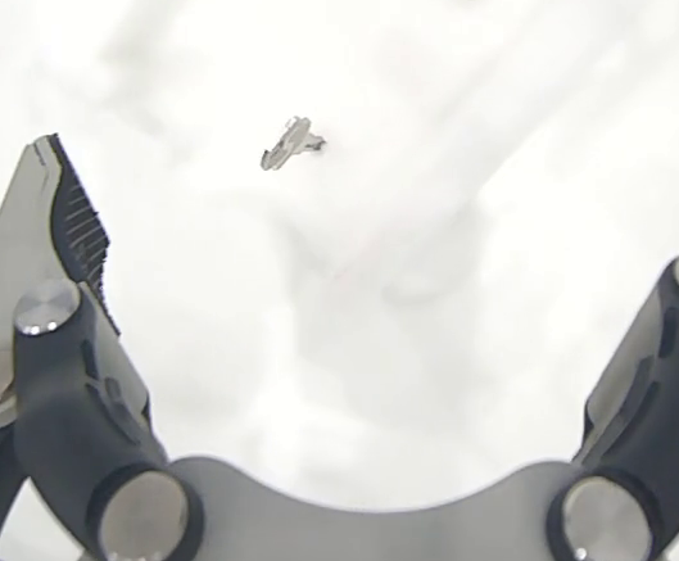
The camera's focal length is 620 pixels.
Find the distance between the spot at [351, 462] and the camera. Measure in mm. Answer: 367
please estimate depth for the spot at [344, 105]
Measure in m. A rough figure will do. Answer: 0.25
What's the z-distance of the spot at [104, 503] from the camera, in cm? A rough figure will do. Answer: 7
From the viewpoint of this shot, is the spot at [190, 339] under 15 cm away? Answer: no
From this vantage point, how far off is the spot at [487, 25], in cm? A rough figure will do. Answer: 22
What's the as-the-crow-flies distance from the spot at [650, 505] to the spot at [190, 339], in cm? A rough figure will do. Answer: 30
